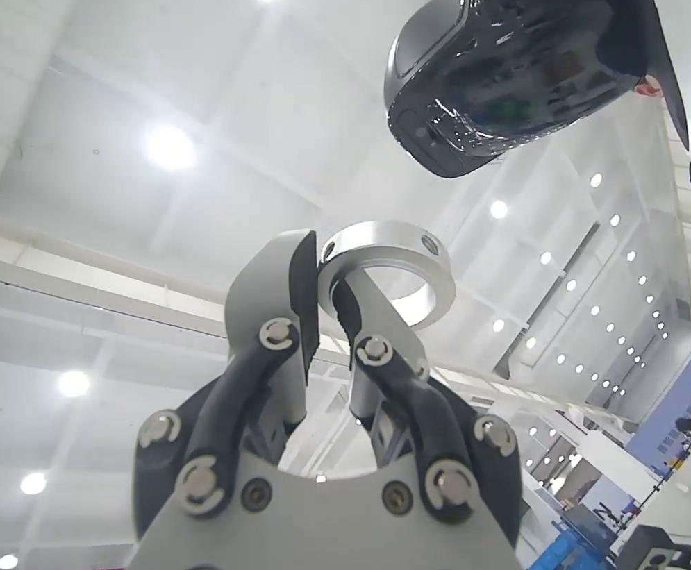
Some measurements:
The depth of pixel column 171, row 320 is 452 centimetres.
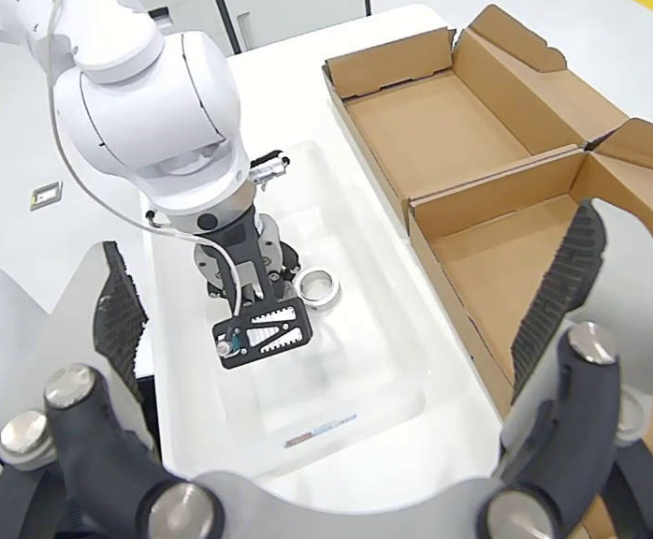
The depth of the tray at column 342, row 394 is 44 centimetres.
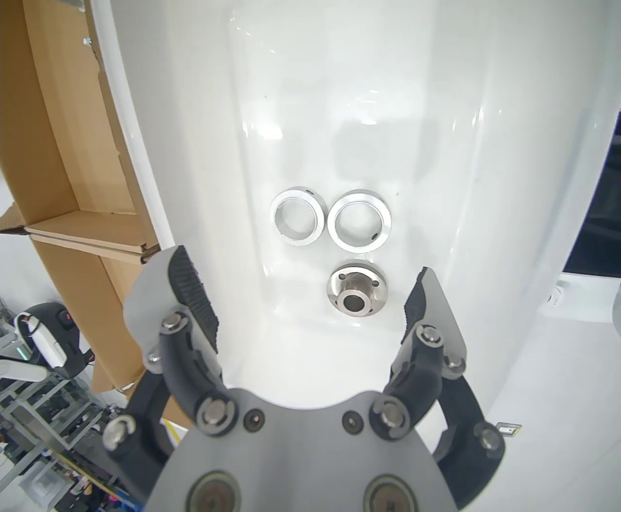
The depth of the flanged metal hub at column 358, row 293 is 20 centimetres.
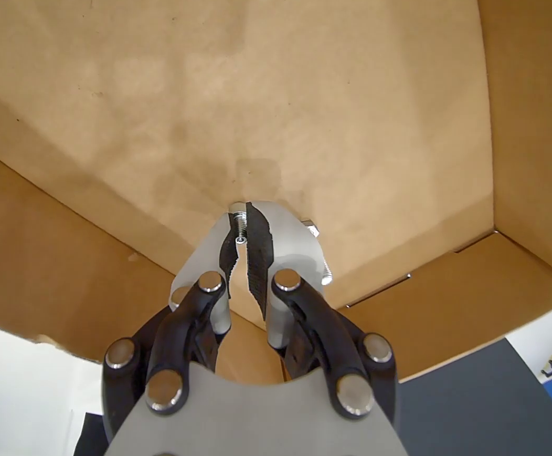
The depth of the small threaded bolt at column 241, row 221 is 14 centimetres.
